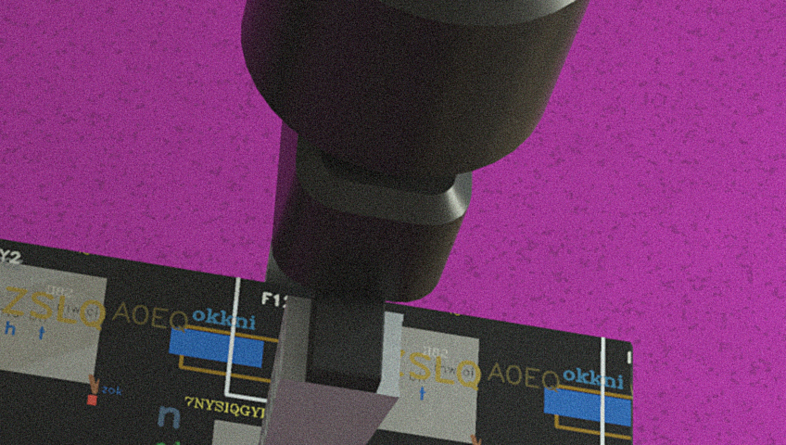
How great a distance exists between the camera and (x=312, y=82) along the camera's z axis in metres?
0.51

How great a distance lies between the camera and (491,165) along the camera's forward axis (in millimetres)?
1996

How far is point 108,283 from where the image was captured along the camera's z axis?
635 mm

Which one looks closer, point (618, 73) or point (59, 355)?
point (59, 355)

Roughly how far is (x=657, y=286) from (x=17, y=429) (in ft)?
4.44

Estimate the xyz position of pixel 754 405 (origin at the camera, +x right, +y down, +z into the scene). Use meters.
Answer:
(0.257, 0.130, 1.871)

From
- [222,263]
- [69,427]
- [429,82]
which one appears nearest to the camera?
[429,82]

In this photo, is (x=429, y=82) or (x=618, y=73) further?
(x=618, y=73)

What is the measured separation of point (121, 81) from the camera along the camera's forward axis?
204.8 centimetres

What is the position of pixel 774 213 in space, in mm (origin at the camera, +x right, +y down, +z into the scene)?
(285, -7, 1966)

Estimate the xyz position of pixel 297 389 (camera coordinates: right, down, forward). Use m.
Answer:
(-0.020, 0.034, 0.540)

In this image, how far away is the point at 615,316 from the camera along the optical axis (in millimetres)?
1916

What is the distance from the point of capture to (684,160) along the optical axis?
6.546 ft

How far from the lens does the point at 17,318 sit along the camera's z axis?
624mm

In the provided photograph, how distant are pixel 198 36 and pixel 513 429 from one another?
1461 millimetres

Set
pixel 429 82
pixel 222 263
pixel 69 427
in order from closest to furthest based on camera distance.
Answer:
pixel 429 82 < pixel 69 427 < pixel 222 263

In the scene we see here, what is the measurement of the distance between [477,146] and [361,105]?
0.087ft

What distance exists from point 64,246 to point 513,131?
1.47 meters

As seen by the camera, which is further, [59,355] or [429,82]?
[59,355]

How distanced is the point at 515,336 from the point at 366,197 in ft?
0.47

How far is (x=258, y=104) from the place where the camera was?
2033mm

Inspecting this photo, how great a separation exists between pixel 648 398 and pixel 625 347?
1229 millimetres

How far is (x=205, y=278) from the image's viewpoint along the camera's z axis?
0.64 m
